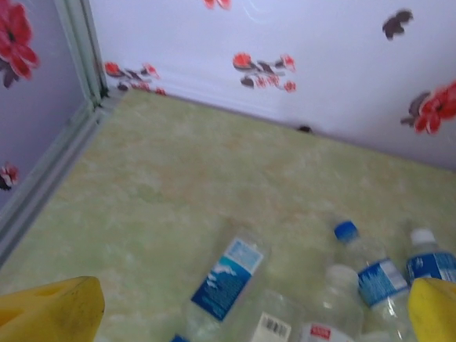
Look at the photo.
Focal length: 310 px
If the image is cropped to the columns between its left edge and the barcode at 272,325's center, is the blue label at 439,265's center inside the crop?
no
Would moving the blue label at 439,265 a bit to the right, as the camera sees it, bring it sideways closer to the barcode?
no
